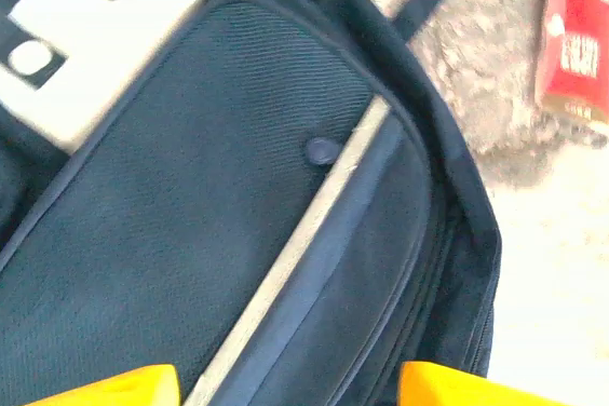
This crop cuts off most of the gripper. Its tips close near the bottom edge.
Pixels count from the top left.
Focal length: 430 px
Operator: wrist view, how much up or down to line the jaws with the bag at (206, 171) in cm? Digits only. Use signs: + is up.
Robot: 0.6
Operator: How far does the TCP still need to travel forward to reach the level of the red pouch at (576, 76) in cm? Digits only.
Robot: 31.5
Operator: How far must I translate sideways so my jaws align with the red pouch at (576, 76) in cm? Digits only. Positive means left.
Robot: -24.9
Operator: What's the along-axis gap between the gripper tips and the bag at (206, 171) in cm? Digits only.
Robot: 13.5
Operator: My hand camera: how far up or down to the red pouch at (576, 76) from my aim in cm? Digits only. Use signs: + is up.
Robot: 3.5
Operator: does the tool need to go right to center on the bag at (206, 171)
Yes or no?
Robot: no
